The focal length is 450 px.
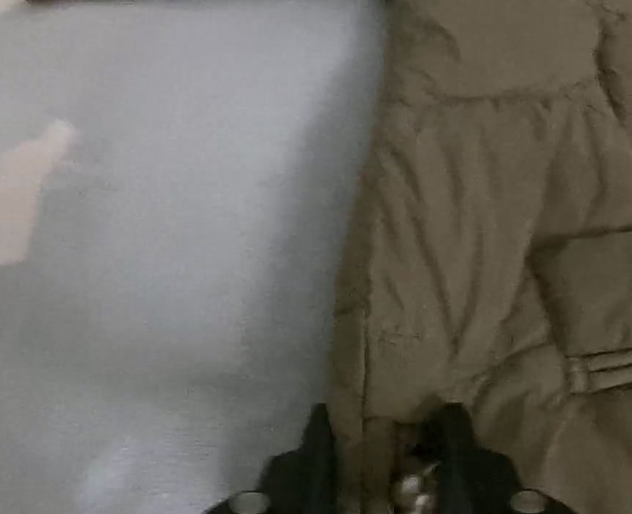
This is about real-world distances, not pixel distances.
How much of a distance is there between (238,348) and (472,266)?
0.306ft

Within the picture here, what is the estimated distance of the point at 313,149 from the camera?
8.10 inches

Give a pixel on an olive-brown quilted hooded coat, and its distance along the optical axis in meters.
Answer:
(611, 193), 0.139 meters

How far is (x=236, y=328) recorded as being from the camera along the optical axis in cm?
17.4

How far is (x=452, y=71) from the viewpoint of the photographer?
169 millimetres

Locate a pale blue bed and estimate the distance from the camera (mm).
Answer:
[159,193], 209 mm

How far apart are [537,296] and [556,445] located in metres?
0.048

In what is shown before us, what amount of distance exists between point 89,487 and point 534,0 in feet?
1.022

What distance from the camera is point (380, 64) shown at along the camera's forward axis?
22.6 centimetres

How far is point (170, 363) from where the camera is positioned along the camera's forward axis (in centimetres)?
17.2

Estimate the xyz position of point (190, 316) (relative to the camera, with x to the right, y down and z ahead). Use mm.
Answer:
(-52, 23, 179)

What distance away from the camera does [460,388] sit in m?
0.121

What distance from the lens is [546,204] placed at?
0.140 meters

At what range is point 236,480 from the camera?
0.490ft

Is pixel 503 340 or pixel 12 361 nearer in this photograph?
pixel 503 340

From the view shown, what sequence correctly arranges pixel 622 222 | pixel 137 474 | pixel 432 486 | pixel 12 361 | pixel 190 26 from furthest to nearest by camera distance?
pixel 190 26 > pixel 12 361 > pixel 137 474 > pixel 622 222 > pixel 432 486

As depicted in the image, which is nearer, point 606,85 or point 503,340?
point 503,340

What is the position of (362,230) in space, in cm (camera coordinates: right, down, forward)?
(1.5, -0.9, 14.6)

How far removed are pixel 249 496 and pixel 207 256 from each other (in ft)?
0.408
